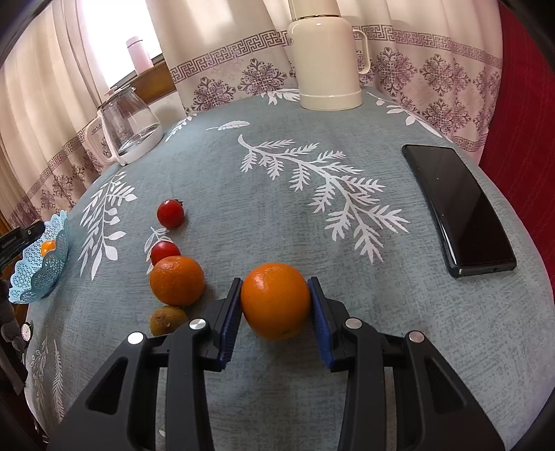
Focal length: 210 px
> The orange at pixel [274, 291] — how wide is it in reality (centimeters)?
About 3.3 cm across.
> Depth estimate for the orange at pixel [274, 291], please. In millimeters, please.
The camera is 95 mm from the orange at pixel [274, 291].
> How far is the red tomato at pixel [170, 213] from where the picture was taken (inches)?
7.7 in or so.
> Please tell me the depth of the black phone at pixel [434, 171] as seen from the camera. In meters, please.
The black phone at pixel [434, 171] sits about 0.163 m away.
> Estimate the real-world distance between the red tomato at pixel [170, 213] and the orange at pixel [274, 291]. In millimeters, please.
My estimate is 152 mm.
